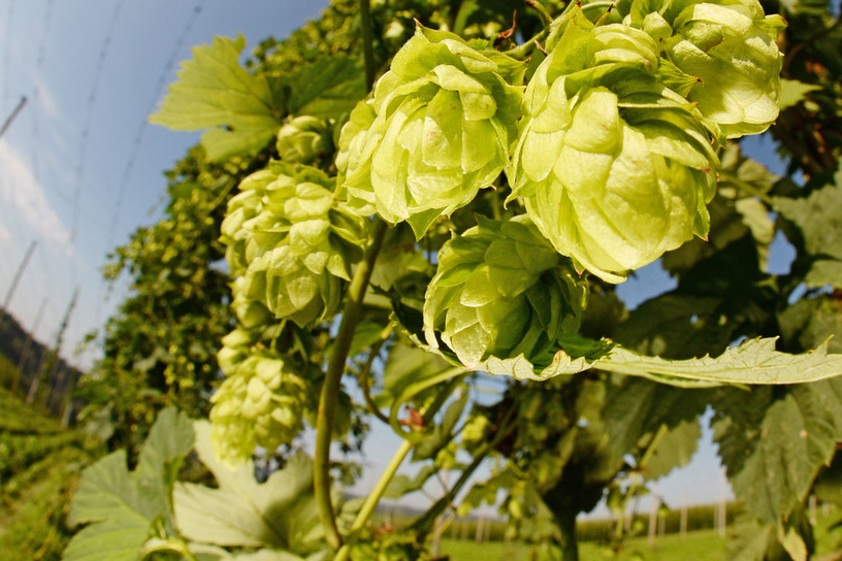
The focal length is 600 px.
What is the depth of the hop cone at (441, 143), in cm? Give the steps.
Opposite edges: (464, 40), (391, 223)
Physical size ~ 3.4 cm
Size in the image = sqrt((464 - 391)**2 + (223 - 40)**2) = 197 px
Depth = focal length * physical size / size in the image = 600 * 3.4 / 197 = 10.4 cm
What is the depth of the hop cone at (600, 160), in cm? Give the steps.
Opposite edges: (611, 23), (611, 282)
Physical size ~ 3.9 cm
Size in the image = 282 - 23 = 259 px
Depth = focal length * physical size / size in the image = 600 * 3.9 / 259 = 9.0 cm
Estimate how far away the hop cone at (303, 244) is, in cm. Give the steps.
Opposite edges: (298, 163), (298, 324)
Physical size ~ 4.2 cm
Size in the image = 324 - 163 = 161 px
Depth = focal length * physical size / size in the image = 600 * 4.2 / 161 = 15.7 cm
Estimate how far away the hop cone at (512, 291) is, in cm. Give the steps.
Opposite edges: (424, 294), (581, 294)
Physical size ~ 3.1 cm
Size in the image = 581 - 424 = 157 px
Depth = focal length * physical size / size in the image = 600 * 3.1 / 157 = 11.8 cm
